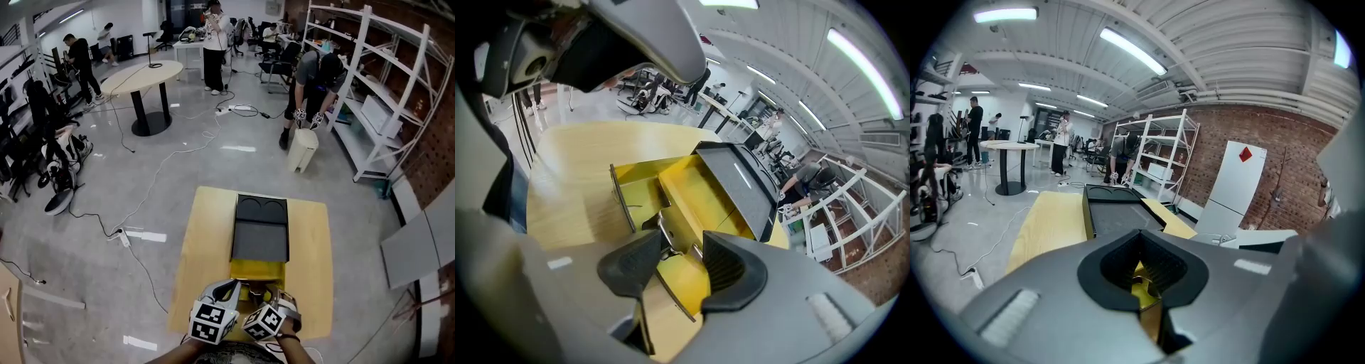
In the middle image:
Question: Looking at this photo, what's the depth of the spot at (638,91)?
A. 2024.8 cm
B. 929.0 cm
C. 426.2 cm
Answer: C

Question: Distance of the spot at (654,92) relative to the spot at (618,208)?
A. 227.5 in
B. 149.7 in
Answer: A

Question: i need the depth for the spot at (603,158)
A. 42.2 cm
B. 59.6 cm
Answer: B

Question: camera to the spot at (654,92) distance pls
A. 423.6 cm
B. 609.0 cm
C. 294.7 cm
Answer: A

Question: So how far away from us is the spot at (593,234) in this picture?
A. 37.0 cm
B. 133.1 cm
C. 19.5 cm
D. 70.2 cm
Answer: A

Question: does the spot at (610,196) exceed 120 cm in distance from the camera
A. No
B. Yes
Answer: A

